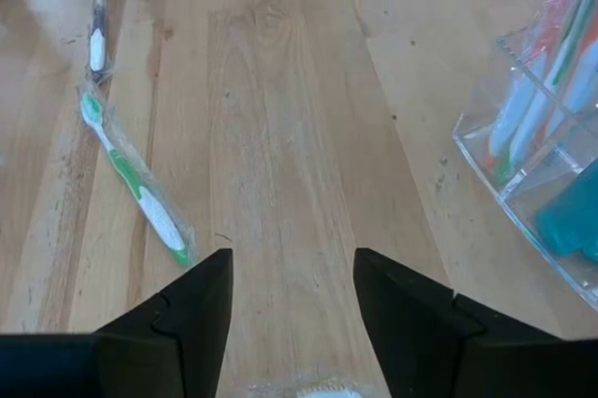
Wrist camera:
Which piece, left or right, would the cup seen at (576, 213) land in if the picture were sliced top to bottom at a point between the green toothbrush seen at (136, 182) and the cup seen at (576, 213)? right
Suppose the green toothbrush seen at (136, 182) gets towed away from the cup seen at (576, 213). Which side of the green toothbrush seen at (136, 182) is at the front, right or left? left
